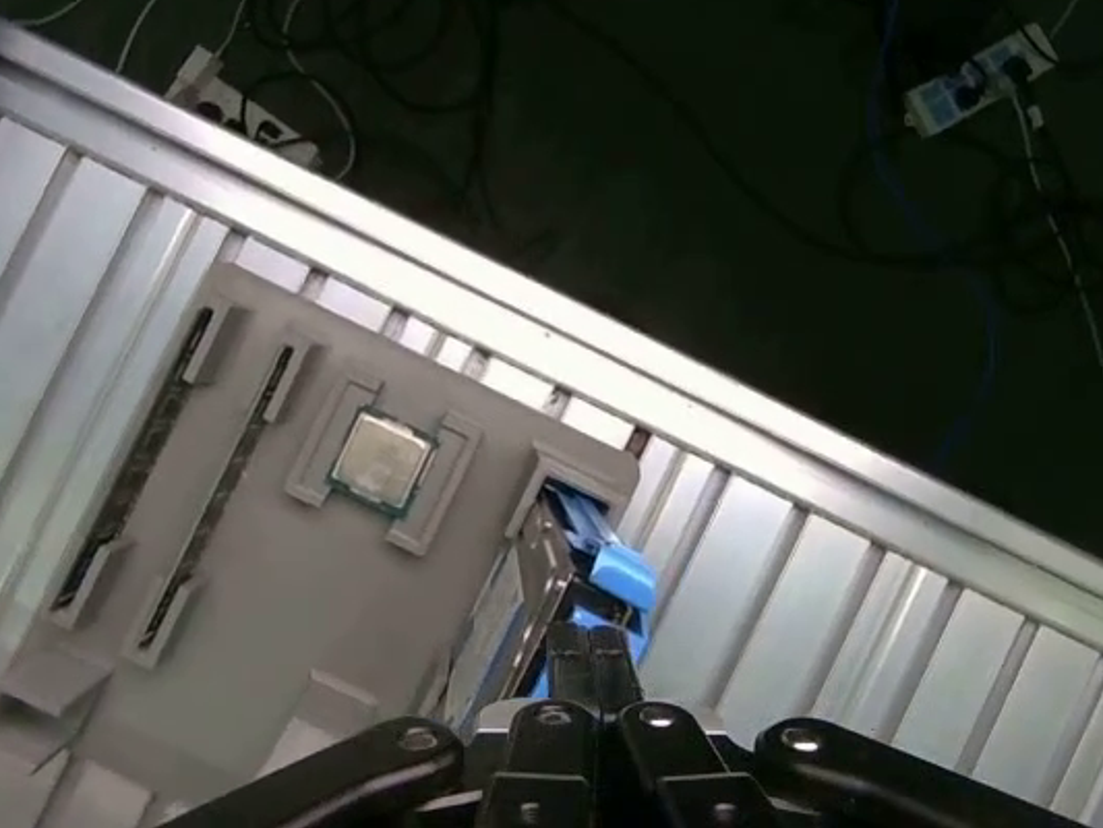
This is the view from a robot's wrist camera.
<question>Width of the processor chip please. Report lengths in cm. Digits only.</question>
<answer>3.4</answer>
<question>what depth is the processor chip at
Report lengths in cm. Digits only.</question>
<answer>34.1</answer>
